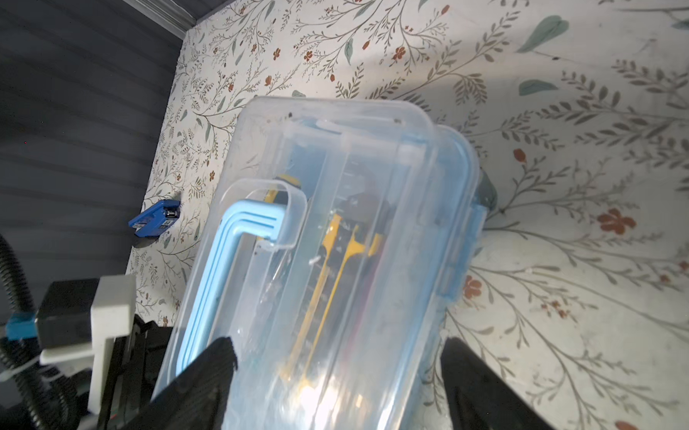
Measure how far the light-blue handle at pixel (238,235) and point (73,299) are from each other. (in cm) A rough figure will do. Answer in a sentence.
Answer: The distance of the light-blue handle at pixel (238,235) from point (73,299) is about 12 centimeters.
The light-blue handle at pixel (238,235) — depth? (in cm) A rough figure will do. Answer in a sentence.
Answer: The photo places the light-blue handle at pixel (238,235) at a depth of 15 centimeters.
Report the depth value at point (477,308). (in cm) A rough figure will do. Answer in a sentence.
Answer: Point (477,308) sits 19 centimeters from the camera.
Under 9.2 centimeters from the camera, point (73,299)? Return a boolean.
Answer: false
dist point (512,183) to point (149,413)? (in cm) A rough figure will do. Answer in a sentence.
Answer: From point (512,183) to point (149,413) it is 22 centimeters.
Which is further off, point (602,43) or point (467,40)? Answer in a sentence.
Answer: Between point (467,40) and point (602,43), the one that lies farther from the camera is point (467,40).
